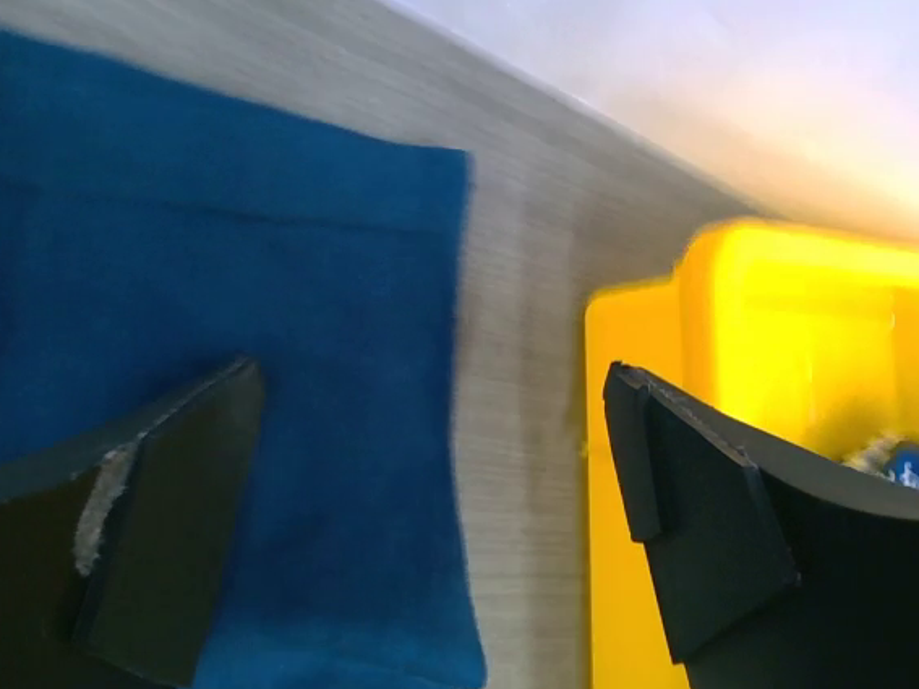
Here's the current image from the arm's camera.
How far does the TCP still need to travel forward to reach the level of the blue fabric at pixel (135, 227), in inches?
About 0.9 in

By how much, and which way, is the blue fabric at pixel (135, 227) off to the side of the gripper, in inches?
2.6 in left

